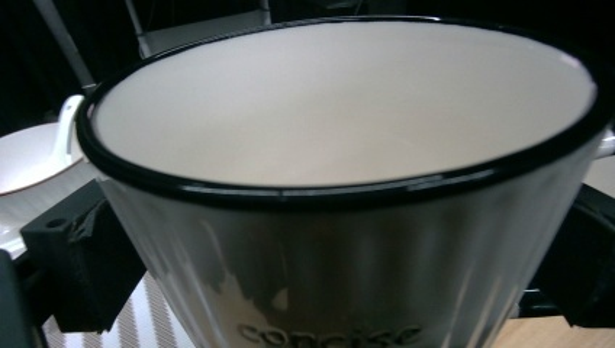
the point at 155,300 camera distance: 238 millimetres
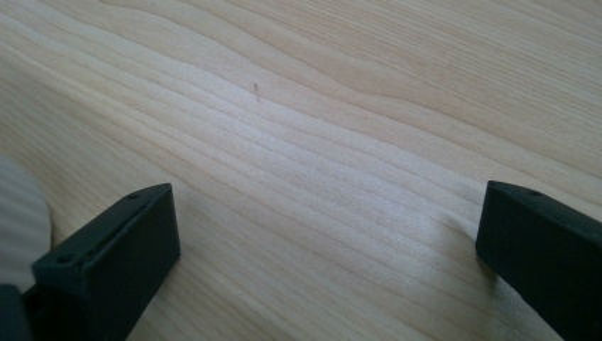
the point at 388,151 camera distance: 136 millimetres
